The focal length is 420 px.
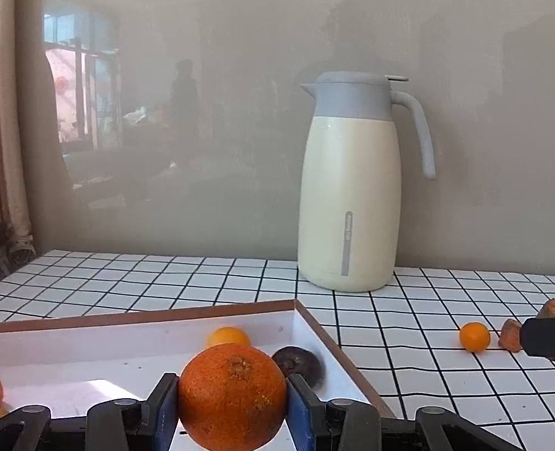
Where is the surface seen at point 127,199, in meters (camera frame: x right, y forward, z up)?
(-0.247, 0.661, 0.048)

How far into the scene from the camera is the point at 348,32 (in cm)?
57.6

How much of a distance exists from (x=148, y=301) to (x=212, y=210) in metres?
0.215

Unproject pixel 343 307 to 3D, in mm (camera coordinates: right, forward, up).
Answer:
(79, 480, -95)

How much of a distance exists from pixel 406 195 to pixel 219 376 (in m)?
0.550

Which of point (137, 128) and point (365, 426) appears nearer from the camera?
point (365, 426)

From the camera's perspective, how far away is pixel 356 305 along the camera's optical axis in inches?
19.12

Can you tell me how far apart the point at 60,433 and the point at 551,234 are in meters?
0.752

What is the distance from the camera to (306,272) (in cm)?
54.2

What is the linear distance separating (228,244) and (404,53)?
41.1cm

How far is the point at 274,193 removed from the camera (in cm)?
63.9

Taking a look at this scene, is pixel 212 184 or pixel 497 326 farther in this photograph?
pixel 212 184

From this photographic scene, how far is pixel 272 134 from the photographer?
2.038ft

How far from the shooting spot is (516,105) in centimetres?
57.4

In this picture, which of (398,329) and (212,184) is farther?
(212,184)

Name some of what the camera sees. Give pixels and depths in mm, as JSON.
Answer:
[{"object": "tray", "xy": [122, 326], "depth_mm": 339}]

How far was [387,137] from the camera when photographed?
49.2cm

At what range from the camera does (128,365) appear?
335 millimetres
